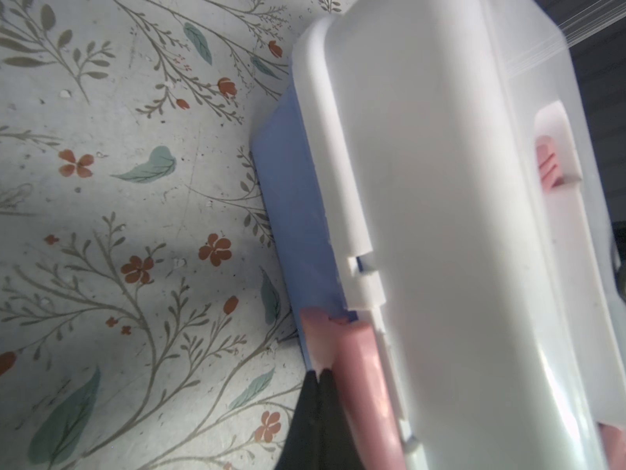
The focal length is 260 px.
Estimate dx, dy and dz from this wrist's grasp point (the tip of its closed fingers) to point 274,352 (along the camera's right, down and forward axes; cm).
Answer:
(-2.4, 1.3, 6.1)

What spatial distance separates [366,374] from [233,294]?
0.088 meters

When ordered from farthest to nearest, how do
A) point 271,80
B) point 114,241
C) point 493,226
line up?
1. point 271,80
2. point 114,241
3. point 493,226

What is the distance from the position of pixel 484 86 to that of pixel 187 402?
0.163 metres

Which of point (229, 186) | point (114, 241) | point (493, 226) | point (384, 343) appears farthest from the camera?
point (229, 186)

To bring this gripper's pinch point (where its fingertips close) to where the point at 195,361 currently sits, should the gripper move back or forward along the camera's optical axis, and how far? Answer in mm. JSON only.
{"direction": "forward", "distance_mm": 38}

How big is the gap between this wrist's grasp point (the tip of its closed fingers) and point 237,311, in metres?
0.069

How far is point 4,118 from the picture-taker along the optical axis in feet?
0.350

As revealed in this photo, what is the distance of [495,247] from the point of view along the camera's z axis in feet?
0.224

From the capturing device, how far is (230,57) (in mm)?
167

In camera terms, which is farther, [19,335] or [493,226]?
[19,335]

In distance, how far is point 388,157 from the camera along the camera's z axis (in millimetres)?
83

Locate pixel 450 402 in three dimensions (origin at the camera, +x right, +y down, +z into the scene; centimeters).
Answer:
(4.4, 5.0, 8.4)

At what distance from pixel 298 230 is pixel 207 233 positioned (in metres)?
0.050

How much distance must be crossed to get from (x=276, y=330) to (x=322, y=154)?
0.343ft

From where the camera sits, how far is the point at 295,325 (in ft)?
0.542

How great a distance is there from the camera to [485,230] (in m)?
0.069

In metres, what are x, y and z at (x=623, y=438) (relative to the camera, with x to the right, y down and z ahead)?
(0.132, 0.081, 0.109)

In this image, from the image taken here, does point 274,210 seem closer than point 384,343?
No

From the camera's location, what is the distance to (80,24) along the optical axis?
125 mm

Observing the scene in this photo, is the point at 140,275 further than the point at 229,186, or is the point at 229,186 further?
the point at 229,186

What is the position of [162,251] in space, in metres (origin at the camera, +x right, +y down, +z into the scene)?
(-0.074, 0.008, 0.131)

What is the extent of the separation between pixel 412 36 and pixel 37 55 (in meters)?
0.153

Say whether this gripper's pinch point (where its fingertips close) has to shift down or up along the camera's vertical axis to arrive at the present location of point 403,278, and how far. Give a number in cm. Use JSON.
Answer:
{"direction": "up", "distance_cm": 3.8}

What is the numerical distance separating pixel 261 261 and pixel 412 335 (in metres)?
0.097

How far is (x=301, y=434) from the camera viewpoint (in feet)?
0.217

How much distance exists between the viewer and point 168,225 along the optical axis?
13.4 centimetres
